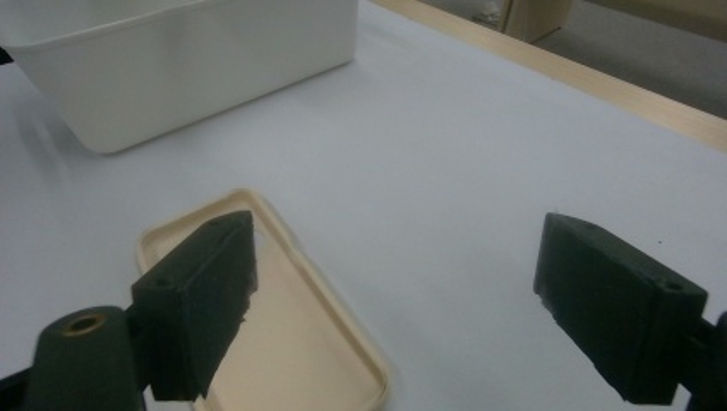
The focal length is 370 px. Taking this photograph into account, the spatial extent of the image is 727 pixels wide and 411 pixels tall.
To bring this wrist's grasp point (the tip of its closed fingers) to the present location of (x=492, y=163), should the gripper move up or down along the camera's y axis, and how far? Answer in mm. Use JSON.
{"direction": "up", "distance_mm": 39}

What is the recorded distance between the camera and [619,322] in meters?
0.071

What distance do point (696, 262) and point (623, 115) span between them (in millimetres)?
159

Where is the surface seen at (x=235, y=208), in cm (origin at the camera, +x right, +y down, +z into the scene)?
(-8.8, 0.2, 25.8)

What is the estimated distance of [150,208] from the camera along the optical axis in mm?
258

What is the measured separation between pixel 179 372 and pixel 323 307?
0.146 metres

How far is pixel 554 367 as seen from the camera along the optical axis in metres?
0.188

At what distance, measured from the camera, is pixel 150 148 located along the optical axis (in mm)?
301

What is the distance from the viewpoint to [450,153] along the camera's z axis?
0.297 m

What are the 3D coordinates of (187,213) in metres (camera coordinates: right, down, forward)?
(-0.116, 0.005, 0.246)

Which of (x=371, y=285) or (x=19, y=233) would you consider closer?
(x=371, y=285)

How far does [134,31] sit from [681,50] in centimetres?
242.9

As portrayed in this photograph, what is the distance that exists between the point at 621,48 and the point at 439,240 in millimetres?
2191

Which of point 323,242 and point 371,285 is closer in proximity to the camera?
point 371,285

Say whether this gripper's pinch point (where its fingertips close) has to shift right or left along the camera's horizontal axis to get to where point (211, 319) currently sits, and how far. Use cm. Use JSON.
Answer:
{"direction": "left", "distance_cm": 3.8}

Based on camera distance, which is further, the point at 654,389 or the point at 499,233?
the point at 499,233

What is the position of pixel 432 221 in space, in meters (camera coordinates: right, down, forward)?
(0.047, 0.011, 0.251)

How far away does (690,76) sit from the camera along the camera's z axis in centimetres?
166.6

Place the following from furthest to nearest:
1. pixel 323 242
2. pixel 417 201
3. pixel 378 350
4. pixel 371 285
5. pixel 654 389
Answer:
pixel 417 201 → pixel 323 242 → pixel 371 285 → pixel 378 350 → pixel 654 389

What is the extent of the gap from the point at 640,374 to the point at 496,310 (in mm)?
146

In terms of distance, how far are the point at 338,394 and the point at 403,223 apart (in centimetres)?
11.4

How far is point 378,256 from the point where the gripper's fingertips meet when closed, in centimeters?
12.4

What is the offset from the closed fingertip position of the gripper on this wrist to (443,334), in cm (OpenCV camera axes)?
(3.4, 6.3, 8.7)

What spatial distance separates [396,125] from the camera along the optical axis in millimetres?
321

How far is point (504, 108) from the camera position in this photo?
33.9cm

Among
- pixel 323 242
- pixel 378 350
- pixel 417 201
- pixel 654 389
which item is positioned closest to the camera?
pixel 654 389

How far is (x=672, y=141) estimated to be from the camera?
0.307 m
